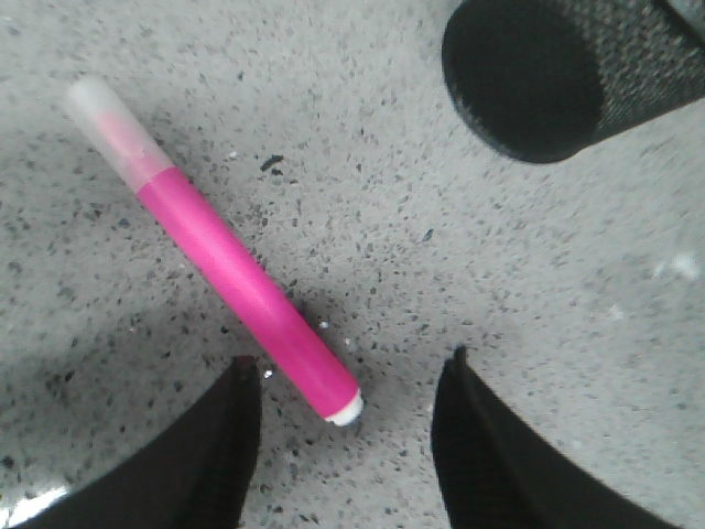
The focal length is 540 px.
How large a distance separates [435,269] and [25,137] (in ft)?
0.480

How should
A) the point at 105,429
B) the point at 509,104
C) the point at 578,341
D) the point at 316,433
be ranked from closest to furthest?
the point at 105,429, the point at 316,433, the point at 509,104, the point at 578,341

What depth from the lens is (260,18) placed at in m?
0.201

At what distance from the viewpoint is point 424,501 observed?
19.2 cm

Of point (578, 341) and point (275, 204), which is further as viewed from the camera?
point (578, 341)

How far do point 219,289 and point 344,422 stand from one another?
60 mm

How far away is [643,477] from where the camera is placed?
0.230 m

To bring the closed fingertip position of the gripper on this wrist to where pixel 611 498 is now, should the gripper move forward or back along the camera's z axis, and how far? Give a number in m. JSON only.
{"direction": "back", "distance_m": 0.048}

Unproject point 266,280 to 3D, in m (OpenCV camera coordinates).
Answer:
(-0.028, 0.012, 0.174)

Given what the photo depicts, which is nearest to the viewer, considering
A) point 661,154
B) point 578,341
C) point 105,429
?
point 105,429

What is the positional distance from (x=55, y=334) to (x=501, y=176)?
0.173 m

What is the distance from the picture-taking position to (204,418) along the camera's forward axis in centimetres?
8.5

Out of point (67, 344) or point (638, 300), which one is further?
point (638, 300)

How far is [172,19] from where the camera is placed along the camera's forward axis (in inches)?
7.46

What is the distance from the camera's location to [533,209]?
0.233 m

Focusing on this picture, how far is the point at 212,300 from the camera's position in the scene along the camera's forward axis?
0.590 feet

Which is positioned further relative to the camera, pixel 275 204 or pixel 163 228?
pixel 275 204

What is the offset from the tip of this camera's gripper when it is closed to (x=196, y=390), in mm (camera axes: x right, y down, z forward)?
(-49, 14, 56)

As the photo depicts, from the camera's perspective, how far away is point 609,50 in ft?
0.546

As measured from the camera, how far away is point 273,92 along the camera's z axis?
19.8cm

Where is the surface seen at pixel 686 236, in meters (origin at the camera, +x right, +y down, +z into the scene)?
(0.159, -0.003, 0.262)

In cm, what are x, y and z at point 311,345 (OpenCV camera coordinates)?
(-1.4, 3.3, 17.4)

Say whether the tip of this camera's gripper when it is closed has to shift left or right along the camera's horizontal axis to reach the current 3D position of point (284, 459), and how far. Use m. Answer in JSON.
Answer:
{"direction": "left", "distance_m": 0.022}

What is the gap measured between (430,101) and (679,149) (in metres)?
0.139

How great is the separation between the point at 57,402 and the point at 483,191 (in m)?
0.168

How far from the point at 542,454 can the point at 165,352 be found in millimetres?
126

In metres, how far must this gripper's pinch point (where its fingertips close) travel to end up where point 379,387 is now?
0.083
